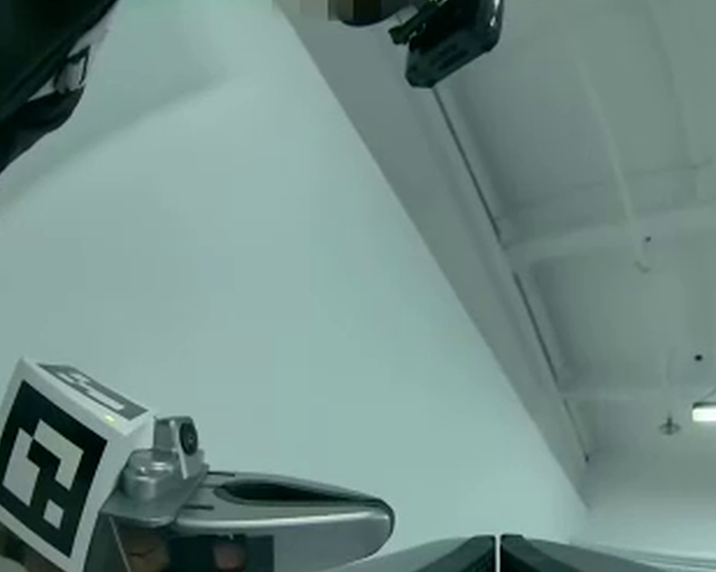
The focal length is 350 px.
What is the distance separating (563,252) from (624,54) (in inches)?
51.76

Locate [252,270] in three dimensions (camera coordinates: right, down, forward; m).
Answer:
(-0.345, -0.053, 1.231)

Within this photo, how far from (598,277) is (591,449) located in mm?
2243

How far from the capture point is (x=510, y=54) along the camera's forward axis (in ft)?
6.31

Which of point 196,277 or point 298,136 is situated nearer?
point 196,277

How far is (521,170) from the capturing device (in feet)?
7.38

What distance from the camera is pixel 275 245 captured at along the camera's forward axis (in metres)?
1.31

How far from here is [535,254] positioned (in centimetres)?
234.6

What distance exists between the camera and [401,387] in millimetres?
1504

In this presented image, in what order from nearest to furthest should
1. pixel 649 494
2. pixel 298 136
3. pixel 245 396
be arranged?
pixel 245 396 < pixel 298 136 < pixel 649 494

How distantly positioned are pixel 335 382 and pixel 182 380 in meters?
0.53

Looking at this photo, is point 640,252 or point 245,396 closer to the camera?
point 245,396

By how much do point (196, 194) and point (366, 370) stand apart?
0.86 metres

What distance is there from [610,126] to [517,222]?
948 mm

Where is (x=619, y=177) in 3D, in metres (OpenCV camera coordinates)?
(1.247, -0.625, 1.459)

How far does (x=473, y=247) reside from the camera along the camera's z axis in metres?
2.48

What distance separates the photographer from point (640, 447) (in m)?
2.57

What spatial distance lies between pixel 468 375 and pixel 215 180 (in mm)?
1477

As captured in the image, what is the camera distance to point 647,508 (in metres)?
2.09

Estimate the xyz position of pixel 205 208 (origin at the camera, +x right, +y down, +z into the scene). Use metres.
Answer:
(-0.482, -0.249, 1.181)

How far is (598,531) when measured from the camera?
2.27 metres

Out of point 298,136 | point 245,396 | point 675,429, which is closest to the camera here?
point 245,396

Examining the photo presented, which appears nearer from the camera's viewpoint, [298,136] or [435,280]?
[298,136]
